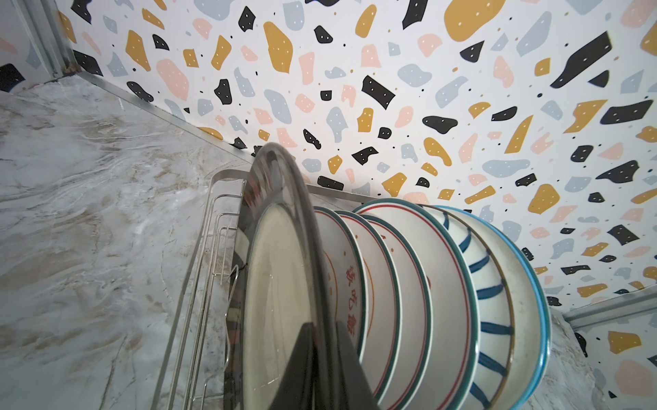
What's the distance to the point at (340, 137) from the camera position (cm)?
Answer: approx. 41.2 centimeters
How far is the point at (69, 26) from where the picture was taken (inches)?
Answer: approx. 15.1 inches
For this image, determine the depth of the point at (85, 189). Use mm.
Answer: approx. 294 millimeters
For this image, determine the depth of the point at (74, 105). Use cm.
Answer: approx. 36.2 centimeters
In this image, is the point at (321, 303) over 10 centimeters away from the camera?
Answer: no
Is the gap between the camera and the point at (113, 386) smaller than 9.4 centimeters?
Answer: no
